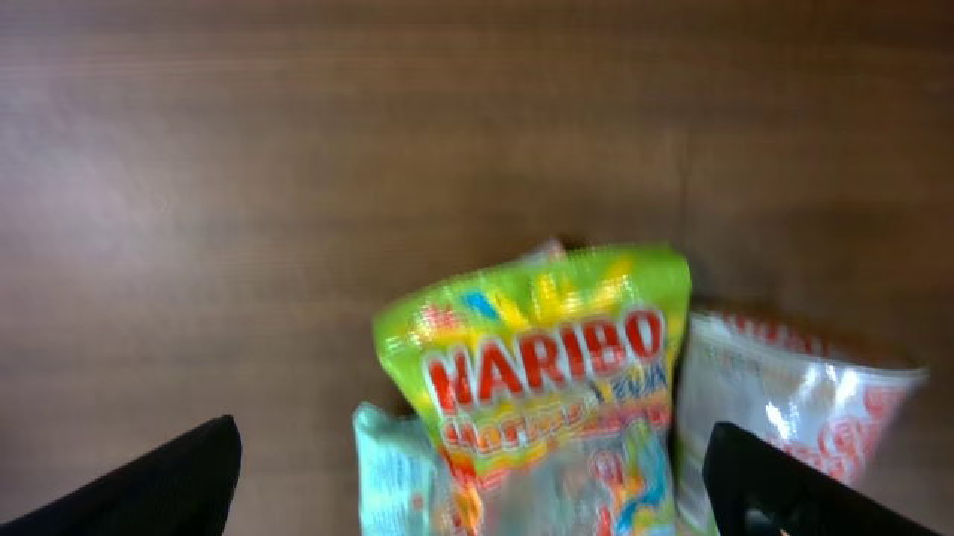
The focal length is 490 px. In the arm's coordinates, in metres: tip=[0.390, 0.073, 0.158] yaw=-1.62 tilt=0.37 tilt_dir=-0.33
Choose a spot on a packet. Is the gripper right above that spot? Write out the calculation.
Packet: pixel (528, 349)
Where the gripper would land: (446, 335)
Gap right in the image ≈ 0.033 m
Gap up in the image ≈ -0.007 m
Image right, in the arm's axes = (cos(yaw), sin(yaw)) = (cos(-1.62), sin(-1.62)) = (-0.049, -0.999)
Image up, in the arm's axes = (-sin(yaw), cos(yaw)) = (0.999, -0.049)
Move = gap right × image right + gap up × image up = 0.033 × (-0.049, -0.999) + (-0.007) × (0.999, -0.049) = (-0.009, -0.033) m
Target = tip + move = (0.390, 0.073) + (-0.009, -0.033) = (0.381, 0.040) m
Length of the move = √((-0.009)² + (-0.033)²) = 0.034 m
Lined up (within 0.02 m)? 0.034 ≥ 0.02, so no
